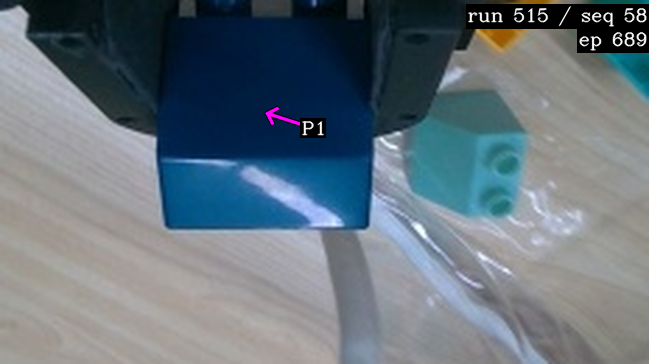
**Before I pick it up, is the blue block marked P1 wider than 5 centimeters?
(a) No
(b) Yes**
(a)

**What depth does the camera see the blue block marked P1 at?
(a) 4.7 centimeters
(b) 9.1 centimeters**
(b)

